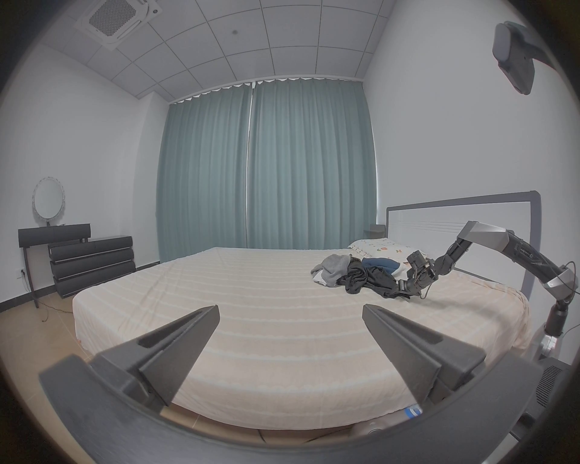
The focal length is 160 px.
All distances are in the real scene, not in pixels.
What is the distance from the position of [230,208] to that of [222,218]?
6.79 inches

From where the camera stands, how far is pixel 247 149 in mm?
1913

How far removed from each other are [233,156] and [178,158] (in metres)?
0.978

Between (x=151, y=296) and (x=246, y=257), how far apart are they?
0.807 meters

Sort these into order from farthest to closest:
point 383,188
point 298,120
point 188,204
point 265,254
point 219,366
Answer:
point 188,204 > point 298,120 > point 383,188 > point 265,254 > point 219,366

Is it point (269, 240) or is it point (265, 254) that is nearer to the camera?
point (265, 254)

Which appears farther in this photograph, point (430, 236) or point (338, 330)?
point (430, 236)

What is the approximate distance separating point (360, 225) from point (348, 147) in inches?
41.08

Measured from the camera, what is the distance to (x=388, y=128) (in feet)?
4.533

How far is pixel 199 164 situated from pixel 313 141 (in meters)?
1.617

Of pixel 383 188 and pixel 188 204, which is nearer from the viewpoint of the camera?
pixel 383 188

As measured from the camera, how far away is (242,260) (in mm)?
1166

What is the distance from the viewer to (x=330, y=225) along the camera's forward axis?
192.8 cm

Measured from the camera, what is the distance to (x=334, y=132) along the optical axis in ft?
5.990

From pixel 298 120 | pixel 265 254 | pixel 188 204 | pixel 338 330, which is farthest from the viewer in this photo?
pixel 188 204

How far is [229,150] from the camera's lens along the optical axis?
1.928 meters

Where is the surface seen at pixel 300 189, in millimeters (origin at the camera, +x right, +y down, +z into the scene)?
(137, -523, 1914)

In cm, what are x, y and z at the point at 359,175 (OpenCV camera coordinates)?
(91.4, -72.3, 186.9)

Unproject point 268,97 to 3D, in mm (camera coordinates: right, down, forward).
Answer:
(-301, -1946, 1838)

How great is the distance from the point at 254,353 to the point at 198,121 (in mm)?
2910

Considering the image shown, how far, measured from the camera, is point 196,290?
61.7 centimetres

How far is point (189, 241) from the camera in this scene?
206.8 centimetres

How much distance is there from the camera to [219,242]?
203.0 centimetres
